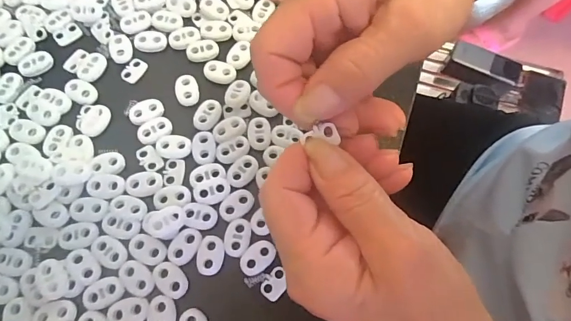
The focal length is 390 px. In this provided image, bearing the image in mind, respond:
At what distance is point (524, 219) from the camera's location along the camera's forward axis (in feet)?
0.880

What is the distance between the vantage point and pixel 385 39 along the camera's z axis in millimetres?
160

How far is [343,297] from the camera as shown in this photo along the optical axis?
153 mm

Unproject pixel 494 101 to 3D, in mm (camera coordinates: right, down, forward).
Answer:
(375, -107, 709)

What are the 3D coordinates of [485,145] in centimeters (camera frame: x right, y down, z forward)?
(21.7, -1.6, 42.8)

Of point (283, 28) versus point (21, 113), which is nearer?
point (283, 28)

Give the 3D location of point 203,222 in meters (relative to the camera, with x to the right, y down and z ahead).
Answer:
(-0.050, 0.037, 0.237)

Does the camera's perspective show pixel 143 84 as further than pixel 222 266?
Yes

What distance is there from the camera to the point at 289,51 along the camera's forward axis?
16.8 centimetres

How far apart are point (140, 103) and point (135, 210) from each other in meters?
0.073

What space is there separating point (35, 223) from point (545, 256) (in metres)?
0.312

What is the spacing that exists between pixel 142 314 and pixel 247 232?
0.073 m

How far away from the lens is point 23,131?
256 mm

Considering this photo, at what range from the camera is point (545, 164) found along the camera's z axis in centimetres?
30.1

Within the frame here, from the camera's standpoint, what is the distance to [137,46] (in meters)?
0.280

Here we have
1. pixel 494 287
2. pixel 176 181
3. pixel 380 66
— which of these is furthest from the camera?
pixel 494 287

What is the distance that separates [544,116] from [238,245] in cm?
71.9

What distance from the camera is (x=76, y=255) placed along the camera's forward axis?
8.98 inches

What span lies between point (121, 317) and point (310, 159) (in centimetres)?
14.1

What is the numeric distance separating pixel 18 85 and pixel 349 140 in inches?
9.11

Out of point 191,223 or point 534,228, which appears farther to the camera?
point 534,228

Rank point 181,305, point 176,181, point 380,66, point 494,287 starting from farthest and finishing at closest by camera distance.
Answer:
point 494,287
point 176,181
point 181,305
point 380,66

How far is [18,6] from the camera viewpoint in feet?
0.954
